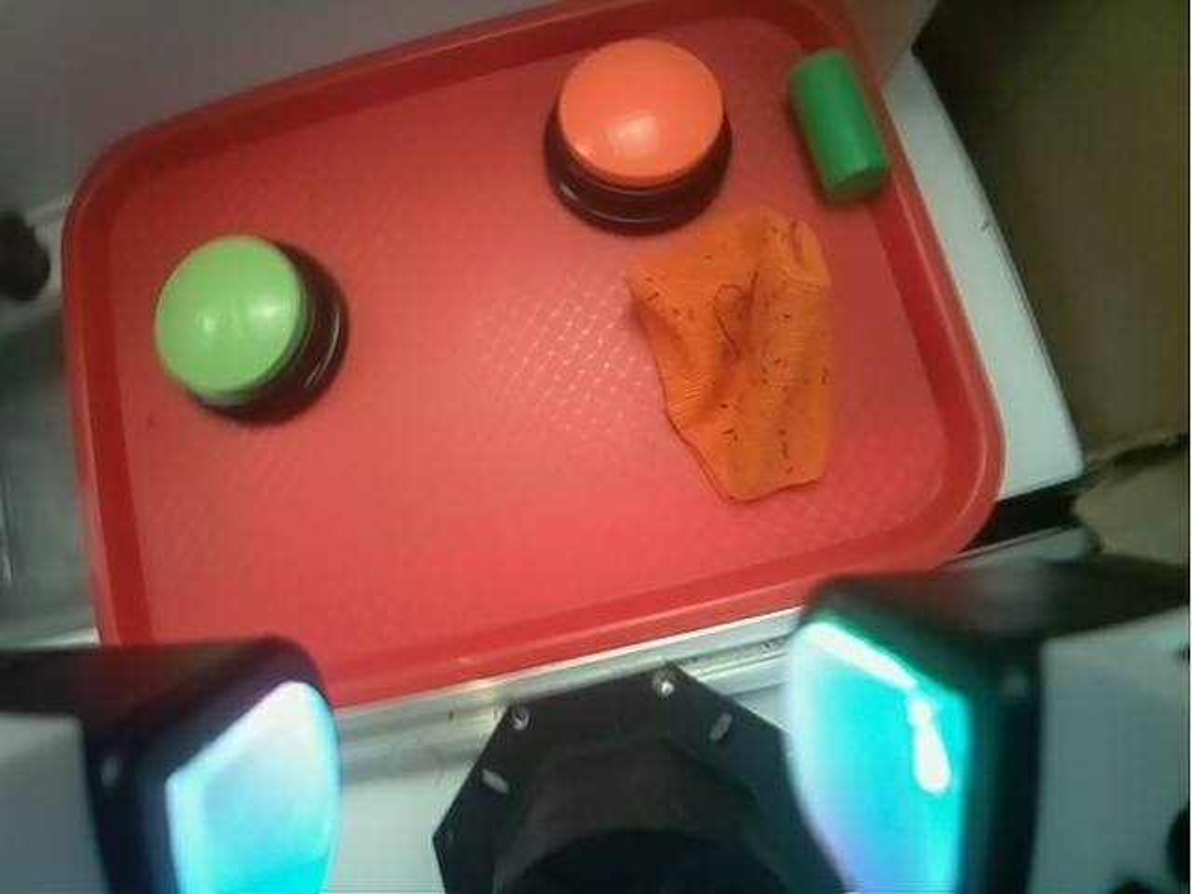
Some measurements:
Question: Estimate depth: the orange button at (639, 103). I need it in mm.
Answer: Somewhere near 268 mm.

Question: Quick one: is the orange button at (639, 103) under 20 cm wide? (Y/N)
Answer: Y

